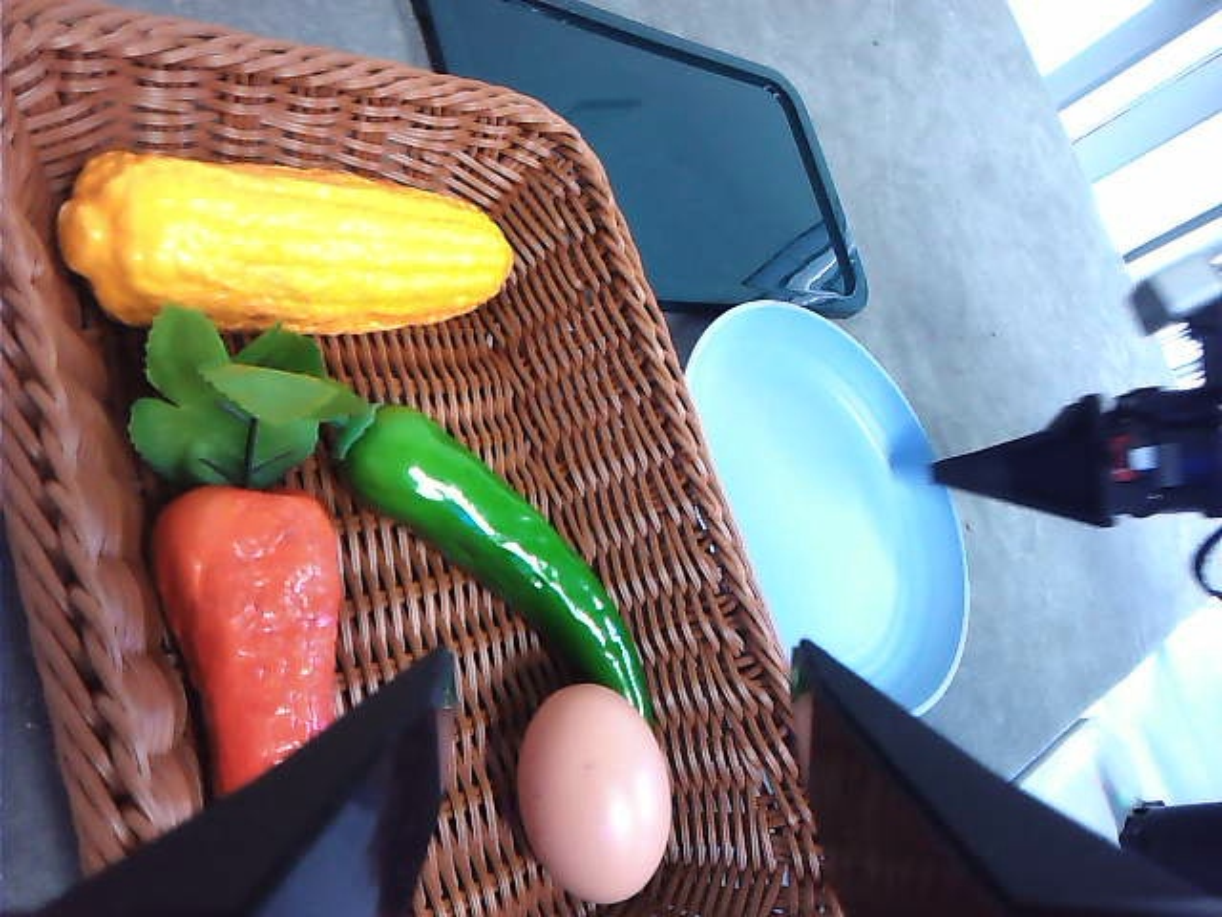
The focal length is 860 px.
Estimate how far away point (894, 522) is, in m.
0.463
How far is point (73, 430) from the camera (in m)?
0.176
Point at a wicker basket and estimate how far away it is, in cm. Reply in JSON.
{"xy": [573, 365], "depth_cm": 31.2}
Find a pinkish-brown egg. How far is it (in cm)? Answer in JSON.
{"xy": [594, 791], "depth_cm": 23.8}
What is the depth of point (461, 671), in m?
0.267
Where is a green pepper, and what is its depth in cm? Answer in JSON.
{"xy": [497, 543], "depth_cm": 25.9}
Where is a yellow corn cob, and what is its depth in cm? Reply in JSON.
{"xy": [289, 241], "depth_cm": 22.9}
